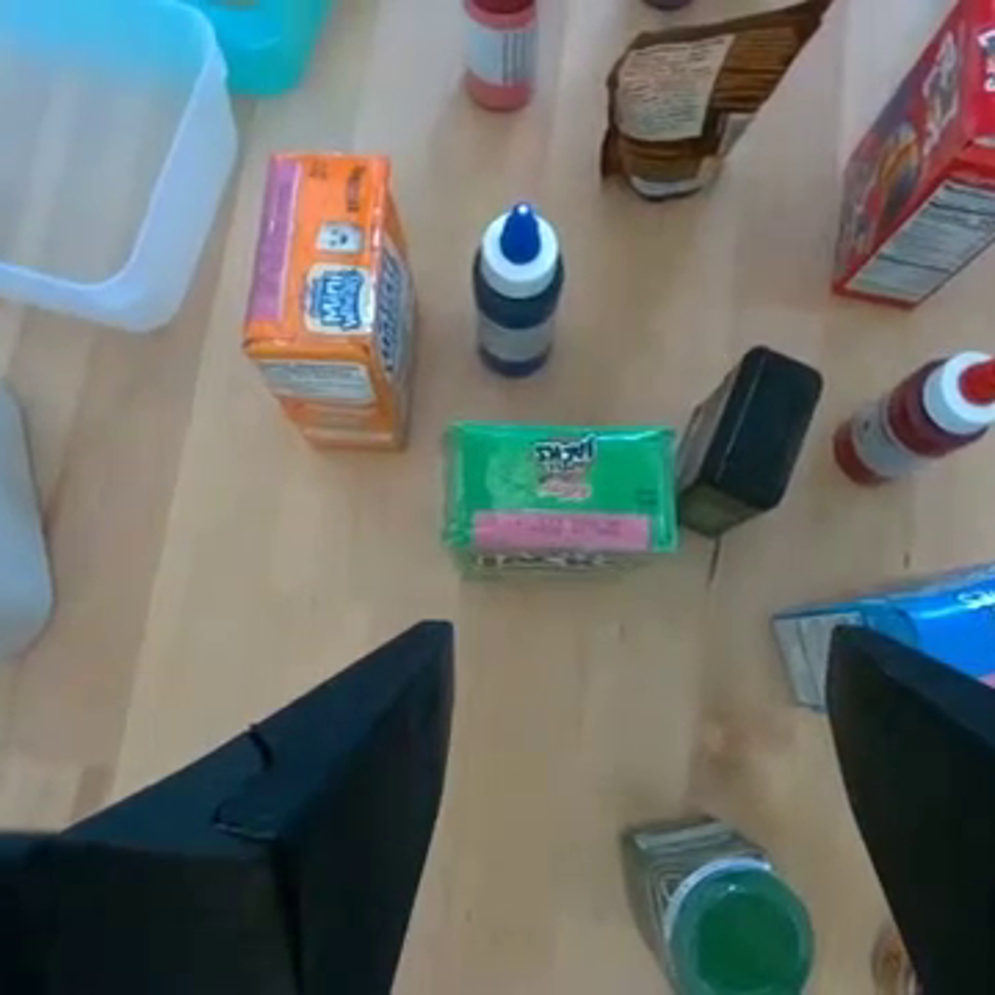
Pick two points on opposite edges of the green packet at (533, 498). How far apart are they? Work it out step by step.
Physical size: about 7.0 cm
Edge pixels: (446, 498), (673, 498)
Apparent size = 673 - 446 = 227 px
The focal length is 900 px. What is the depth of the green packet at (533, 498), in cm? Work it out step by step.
Distance = focal length * physical size / apparent size = 900 * 7.0 / 227 = 27.8 cm
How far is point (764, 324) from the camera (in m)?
0.42
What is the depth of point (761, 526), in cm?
40.4
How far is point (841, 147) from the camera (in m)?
0.44
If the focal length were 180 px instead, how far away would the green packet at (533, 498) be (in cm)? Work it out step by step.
Distance = focal length * physical size / apparent size = 180 * 7.0 / 227 = 5.6 cm
